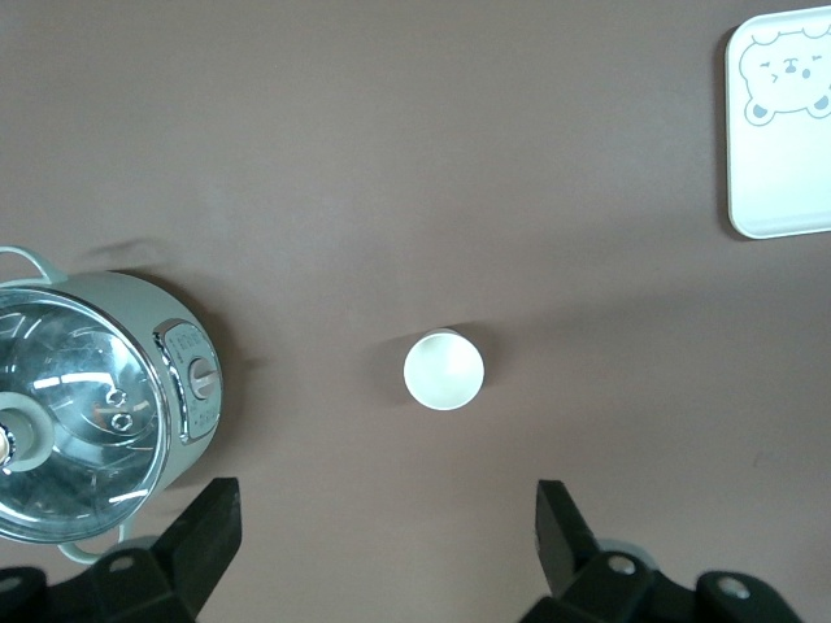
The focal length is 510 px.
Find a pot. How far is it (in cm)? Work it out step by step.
Location: (111, 377)
Opposite edges: (111, 273), (111, 528)
Span in pixels = 528 − 273 = 255 px
Physical span ≈ 24.4 cm
Depth = focal length × physical span / span in pixels = 510 × 24.4 / 255 = 48.8 cm
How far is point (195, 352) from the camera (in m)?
0.492
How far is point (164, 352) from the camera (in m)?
0.458
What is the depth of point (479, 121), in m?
0.528
